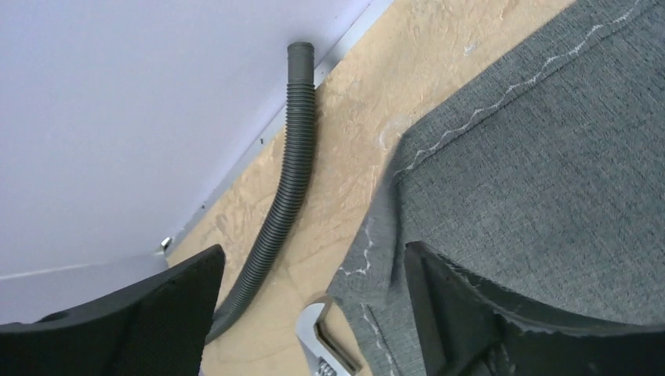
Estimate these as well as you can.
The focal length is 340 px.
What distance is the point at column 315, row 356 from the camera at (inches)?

11.4 inches

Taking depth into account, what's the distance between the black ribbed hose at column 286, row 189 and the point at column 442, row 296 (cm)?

20.0 centimetres

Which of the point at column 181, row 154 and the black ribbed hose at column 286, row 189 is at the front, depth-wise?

the black ribbed hose at column 286, row 189

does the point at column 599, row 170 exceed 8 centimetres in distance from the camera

yes

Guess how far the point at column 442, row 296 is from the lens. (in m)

0.115 metres

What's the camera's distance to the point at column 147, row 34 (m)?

0.224 metres

